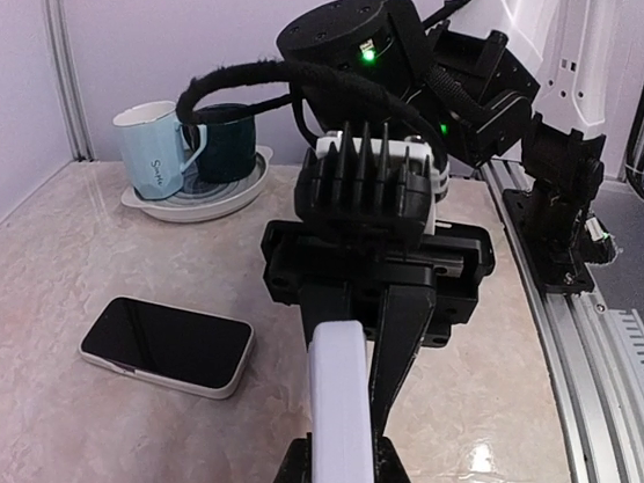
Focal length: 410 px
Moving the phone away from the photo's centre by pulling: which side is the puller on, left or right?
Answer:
Left
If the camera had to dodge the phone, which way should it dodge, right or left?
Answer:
Right
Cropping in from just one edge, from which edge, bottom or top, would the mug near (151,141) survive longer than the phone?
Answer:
Bottom
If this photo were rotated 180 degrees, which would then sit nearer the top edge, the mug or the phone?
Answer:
The phone
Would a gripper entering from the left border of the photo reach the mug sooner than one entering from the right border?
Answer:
Yes
